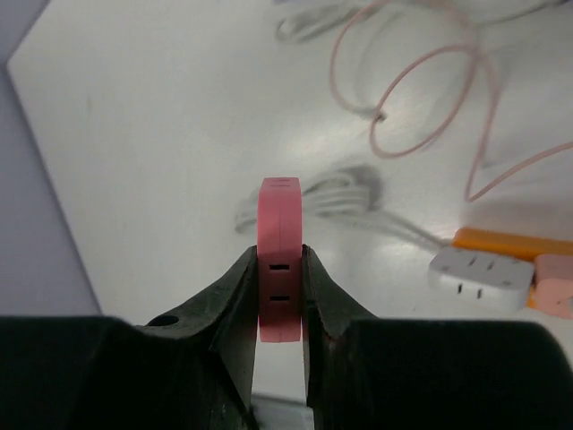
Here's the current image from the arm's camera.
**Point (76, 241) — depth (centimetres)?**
~75.3 cm

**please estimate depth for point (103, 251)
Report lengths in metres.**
~0.698 m

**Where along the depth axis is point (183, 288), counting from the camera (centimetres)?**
~57.9 cm

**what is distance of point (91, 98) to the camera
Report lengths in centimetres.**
~58.2 cm

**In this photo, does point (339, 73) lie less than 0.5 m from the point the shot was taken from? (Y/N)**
Y

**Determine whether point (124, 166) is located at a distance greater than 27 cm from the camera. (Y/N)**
Y

